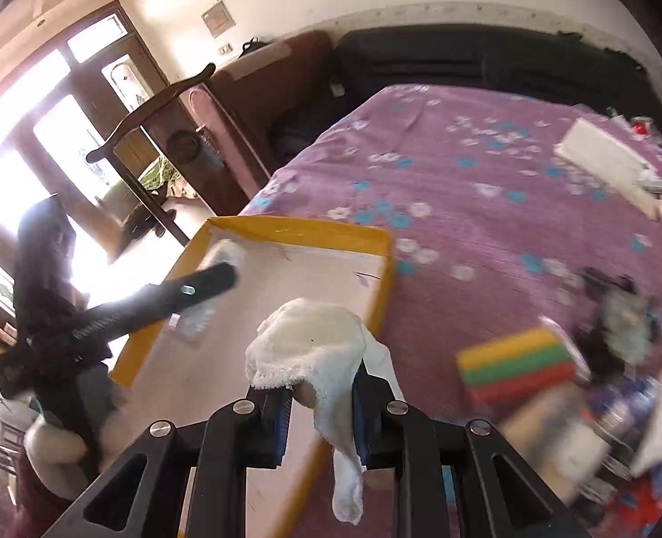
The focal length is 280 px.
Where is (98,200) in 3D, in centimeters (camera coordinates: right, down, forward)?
(-232.8, -73.5, 199.2)

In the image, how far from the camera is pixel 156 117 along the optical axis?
0.57 m

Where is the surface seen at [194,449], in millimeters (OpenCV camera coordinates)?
(-38, 51, 58)

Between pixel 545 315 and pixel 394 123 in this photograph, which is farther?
pixel 394 123

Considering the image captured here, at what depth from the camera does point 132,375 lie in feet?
0.77

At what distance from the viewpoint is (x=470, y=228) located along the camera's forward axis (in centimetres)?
24.7

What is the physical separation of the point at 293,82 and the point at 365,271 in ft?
4.67

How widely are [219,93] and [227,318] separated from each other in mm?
744

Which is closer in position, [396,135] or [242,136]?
[396,135]

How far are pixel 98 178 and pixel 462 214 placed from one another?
3.10 m

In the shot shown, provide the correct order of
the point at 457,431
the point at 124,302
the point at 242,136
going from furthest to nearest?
1. the point at 242,136
2. the point at 124,302
3. the point at 457,431

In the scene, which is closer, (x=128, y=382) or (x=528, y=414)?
(x=528, y=414)

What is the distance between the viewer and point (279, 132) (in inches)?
47.87

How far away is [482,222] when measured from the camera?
0.25 m

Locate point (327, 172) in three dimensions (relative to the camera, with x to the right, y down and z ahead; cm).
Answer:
(-0.3, -13.5, 37.2)

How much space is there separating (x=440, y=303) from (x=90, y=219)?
307.3cm

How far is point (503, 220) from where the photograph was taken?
0.24 metres

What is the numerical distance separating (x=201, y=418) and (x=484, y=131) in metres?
0.53

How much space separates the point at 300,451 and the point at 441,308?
0.16 m

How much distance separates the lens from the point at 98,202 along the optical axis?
199.3cm

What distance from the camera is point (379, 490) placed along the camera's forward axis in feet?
0.47

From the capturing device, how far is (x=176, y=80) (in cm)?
214.3

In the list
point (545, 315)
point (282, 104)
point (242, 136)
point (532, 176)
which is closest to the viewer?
point (545, 315)
